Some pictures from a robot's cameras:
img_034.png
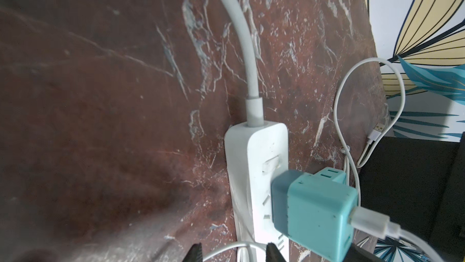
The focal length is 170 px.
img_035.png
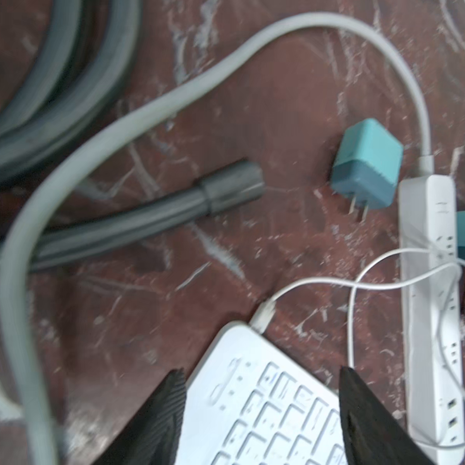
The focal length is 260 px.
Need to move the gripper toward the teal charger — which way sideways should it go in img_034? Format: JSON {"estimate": "right"}
